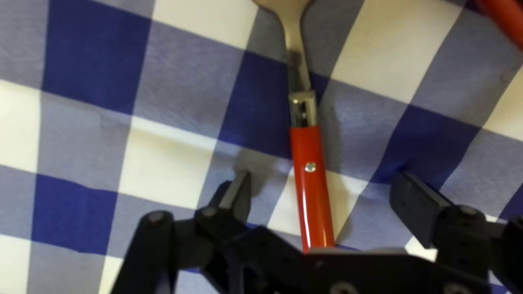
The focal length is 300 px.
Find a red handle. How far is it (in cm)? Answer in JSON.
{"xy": [305, 140], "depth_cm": 14.4}
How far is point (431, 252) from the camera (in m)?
0.187
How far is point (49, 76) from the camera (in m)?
0.135
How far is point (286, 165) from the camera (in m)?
0.159
